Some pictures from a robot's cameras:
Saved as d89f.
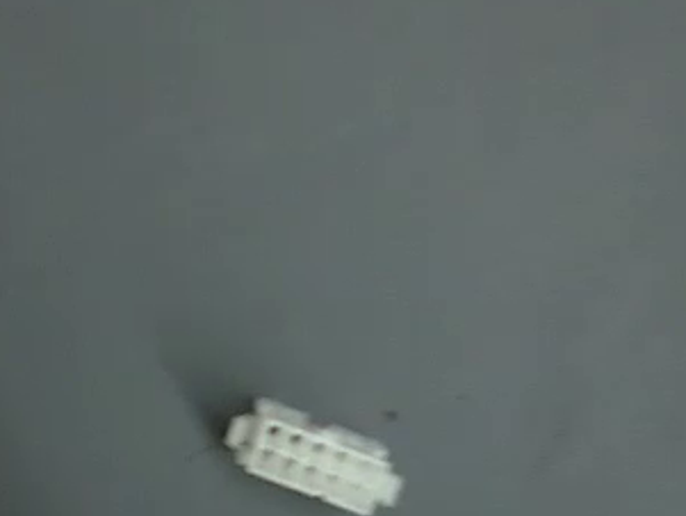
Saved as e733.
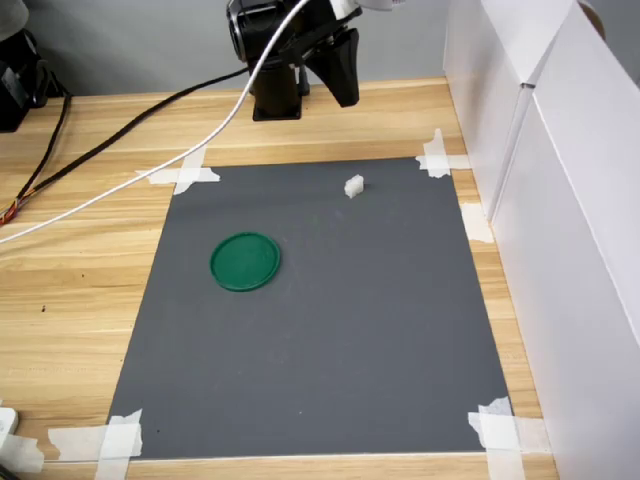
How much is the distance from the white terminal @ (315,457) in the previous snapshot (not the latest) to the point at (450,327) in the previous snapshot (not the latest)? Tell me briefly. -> roughly 40 millimeters
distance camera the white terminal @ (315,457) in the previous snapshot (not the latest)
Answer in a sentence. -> The depth is 238 millimeters.
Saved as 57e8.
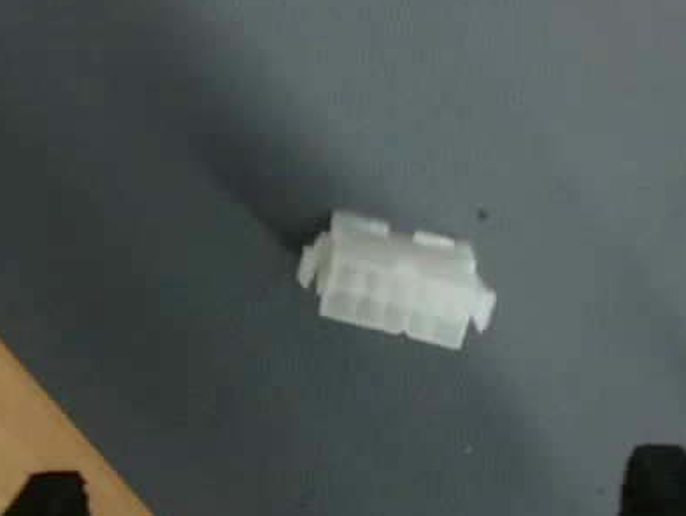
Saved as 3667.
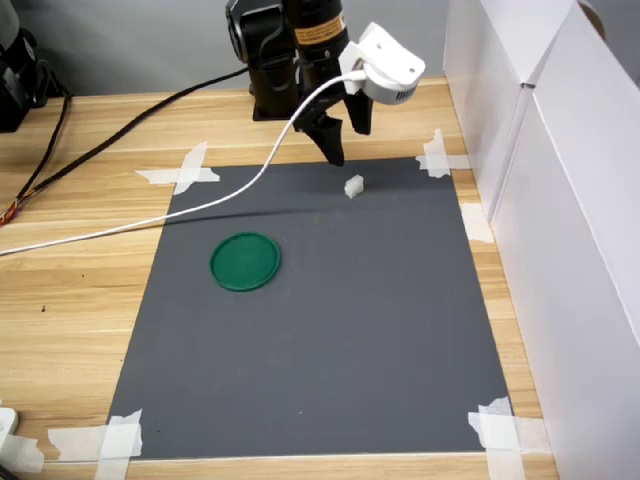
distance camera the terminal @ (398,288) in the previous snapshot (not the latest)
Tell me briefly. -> About 164 millimeters from the camera.
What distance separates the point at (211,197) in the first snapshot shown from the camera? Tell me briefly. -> 257 millimeters or so.
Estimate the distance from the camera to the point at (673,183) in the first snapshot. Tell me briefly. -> Close to 265 millimeters.
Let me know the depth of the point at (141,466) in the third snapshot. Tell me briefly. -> 196 millimeters, roughly.
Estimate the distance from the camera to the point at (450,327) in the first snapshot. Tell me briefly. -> Depth: 260 millimeters.
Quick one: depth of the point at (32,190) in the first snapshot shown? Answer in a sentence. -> Its depth is about 254 millimeters.
